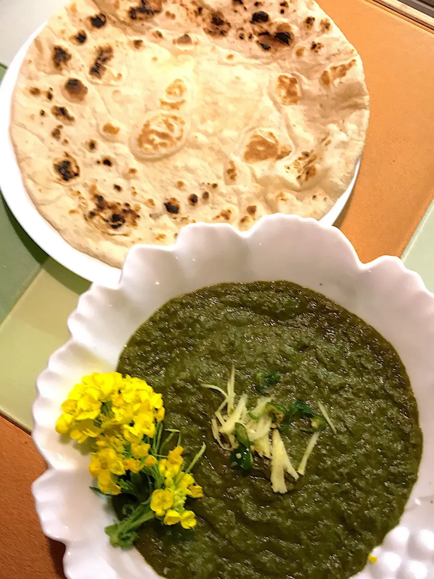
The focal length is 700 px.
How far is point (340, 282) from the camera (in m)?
0.37
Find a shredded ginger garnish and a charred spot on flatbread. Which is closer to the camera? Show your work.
Shredded ginger garnish: pixel (262, 430), depth ~ 35.6 cm
Charred spot on flatbread: pixel (111, 215), depth ~ 42.2 cm
Comparison: 35.6 < 42.2
Answer: shredded ginger garnish
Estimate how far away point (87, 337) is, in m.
0.35
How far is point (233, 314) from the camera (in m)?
0.38
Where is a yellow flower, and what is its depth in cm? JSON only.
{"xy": [107, 462], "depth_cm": 32.9}
